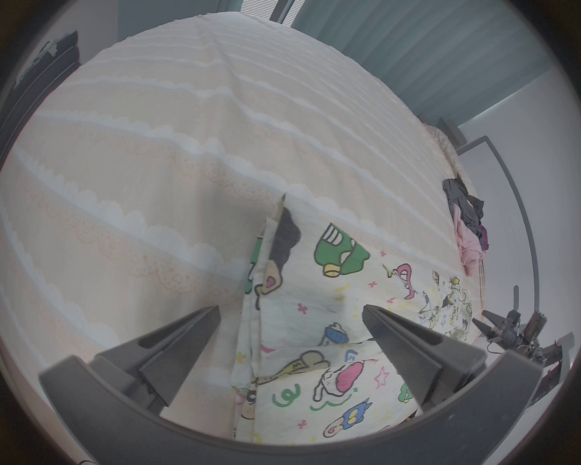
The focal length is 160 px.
Q: Between the spot at pixel (221, 302) and the spot at pixel (258, 235), which is further from where the shot was taken? Reply in plain English.
A: Probably the spot at pixel (258, 235).
Q: Q: distance between the spot at pixel (425, 202) and the spot at pixel (378, 194)? Reply in plain English.
A: About 20.8 centimetres apart.
Q: does the spot at pixel (225, 277) exceed 5 centimetres in distance from the camera
A: yes
Q: From the spot at pixel (225, 277), how far is the spot at pixel (221, 302)? Reply in plain English.
A: About 1.6 centimetres, straight-line.
